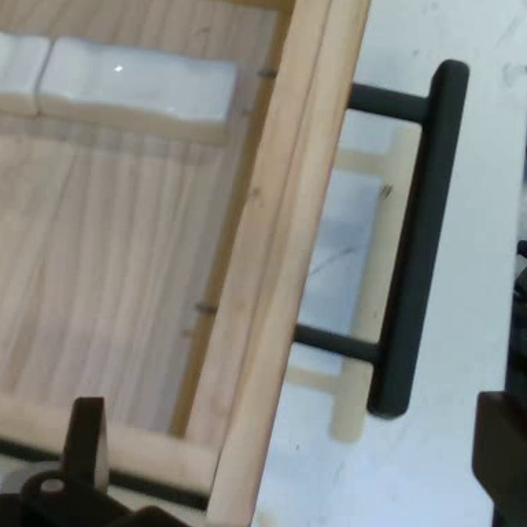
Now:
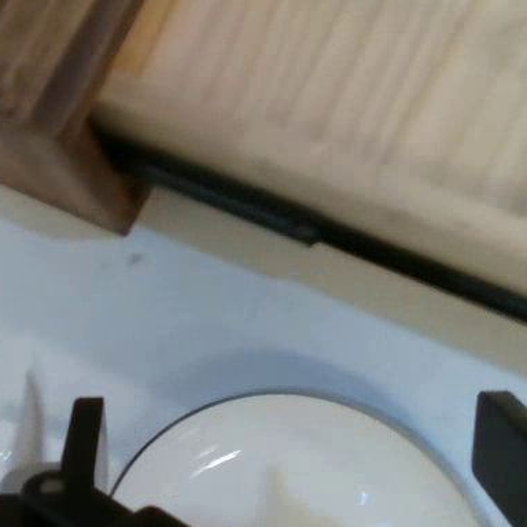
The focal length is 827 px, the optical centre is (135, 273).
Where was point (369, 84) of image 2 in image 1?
out of view
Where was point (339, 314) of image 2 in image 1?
out of view
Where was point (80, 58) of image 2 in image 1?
out of view
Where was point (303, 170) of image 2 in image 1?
out of view
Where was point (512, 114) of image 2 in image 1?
[18, 249]
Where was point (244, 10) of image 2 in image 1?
out of view
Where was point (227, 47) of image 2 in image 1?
out of view
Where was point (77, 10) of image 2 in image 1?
out of view
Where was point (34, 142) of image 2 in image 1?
out of view
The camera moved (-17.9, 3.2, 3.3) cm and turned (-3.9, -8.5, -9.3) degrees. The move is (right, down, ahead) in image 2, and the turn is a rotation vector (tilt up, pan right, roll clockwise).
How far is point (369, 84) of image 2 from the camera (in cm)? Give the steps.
Match in image 1: out of view, so can't triangulate
Estimated depth ≈ 43.3 cm
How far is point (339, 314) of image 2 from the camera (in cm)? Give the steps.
Match in image 1: out of view, so can't triangulate
Estimated depth ≈ 43.1 cm
